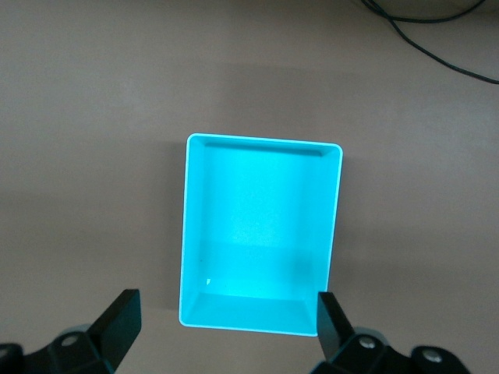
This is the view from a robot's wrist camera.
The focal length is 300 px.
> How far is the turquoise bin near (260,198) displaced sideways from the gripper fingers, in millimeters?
About 33 mm to the right.
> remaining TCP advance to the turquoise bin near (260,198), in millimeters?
417 mm or so.
